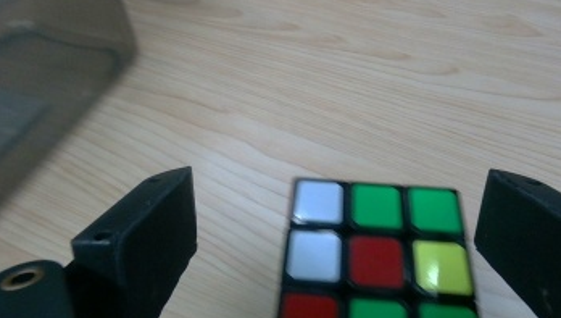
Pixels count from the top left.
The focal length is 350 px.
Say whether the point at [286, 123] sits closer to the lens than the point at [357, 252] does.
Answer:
no
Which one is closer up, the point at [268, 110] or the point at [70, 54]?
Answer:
the point at [268, 110]
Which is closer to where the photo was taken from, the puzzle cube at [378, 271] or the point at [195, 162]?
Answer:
the puzzle cube at [378, 271]
